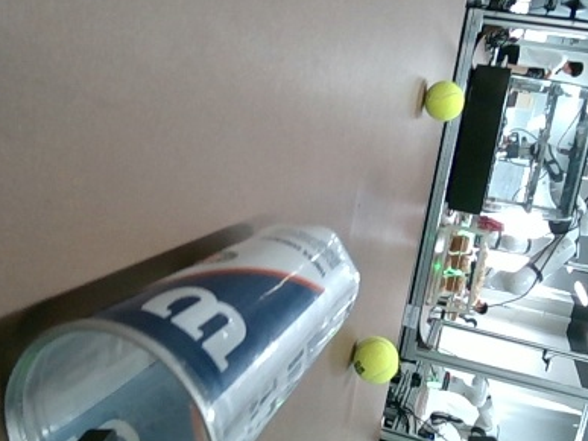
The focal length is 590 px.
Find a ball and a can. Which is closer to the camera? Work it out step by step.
Ball: at (377, 356), depth ≈ 84.6 cm
Can: at (189, 367), depth ≈ 19.1 cm
Compare the depths: 19.1 < 84.6
Closer to the camera: can
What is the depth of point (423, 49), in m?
0.878
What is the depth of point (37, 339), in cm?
18.8
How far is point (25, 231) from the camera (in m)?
0.182
